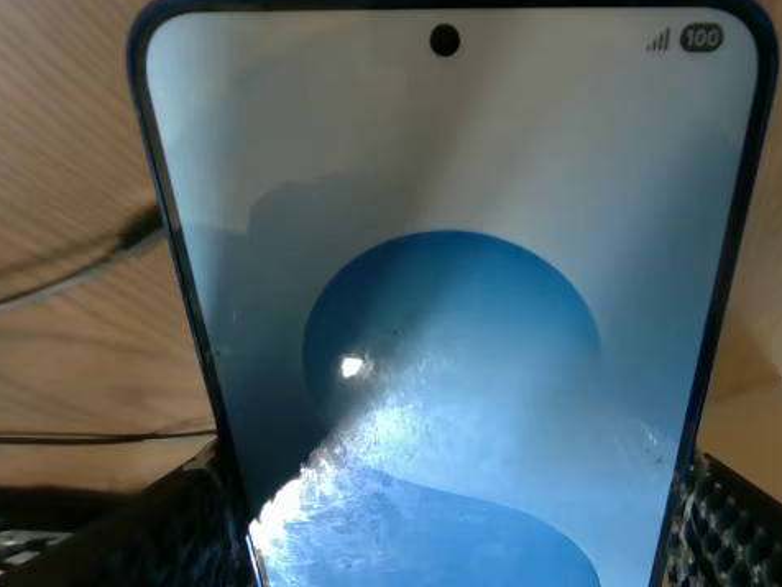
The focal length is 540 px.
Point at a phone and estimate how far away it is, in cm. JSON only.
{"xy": [454, 166], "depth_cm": 6.5}
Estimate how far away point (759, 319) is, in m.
0.558
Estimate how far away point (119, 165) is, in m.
0.185
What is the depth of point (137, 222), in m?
0.208
